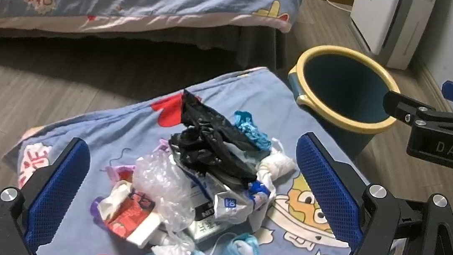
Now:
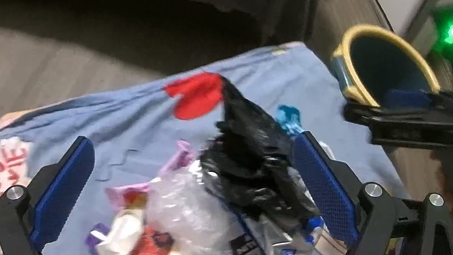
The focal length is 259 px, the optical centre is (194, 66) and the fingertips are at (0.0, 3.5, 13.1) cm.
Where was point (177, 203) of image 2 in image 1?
[152, 169]
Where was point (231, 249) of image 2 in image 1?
[194, 209]
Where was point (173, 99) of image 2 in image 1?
[157, 112]
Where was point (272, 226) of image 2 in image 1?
[216, 181]
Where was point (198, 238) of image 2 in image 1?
[167, 195]
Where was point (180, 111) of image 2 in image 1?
[163, 121]
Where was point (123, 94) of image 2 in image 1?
[121, 110]
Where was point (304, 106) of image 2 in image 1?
[261, 113]
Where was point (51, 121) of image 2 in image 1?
[66, 131]
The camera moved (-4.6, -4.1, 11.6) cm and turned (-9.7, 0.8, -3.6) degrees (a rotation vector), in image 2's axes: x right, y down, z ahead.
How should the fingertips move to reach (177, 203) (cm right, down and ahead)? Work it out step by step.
In image 1: (152, 169)
Lens distortion: large, but it mostly cancels out here
Corrected for the turn = (152, 169) rotated by (9.7, -0.8, 3.6) degrees = (146, 118)
Shift in y = 118 - 203 = -85 px
Pixels from centre = 118 - 66 = 52 px
Depth = (focal length * move down - pixels from centre * move ahead) / shift = (259 * (-4.1) - 52 * 11.6) / (-85) = (-1061.9 - 603.2) / (-85) = -1665.1 / (-85) = 19.6 cm
Right of the camera ~ -1.4 cm
Down from the camera ~ 11.6 cm
From the fingertips = (right, down, depth) - fingertips = (-1.4, 11.6, 19.6) - (0.0, 3.5, 13.1) = (-1.4, 8.1, 6.5) cm
Between the fingers? no
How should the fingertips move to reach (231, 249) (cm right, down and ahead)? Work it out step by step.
In image 1: (194, 209)
Lens distortion: too large to triangulate
Estimated depth ~ 20.1 cm
Right of the camera ~ 3.5 cm
Down from the camera ~ 17.5 cm
From the fingertips = (right, down, depth) - fingertips = (3.5, 17.5, 20.1) - (0.0, 3.5, 13.1) = (3.5, 14.0, 7.0) cm
Between the fingers? no
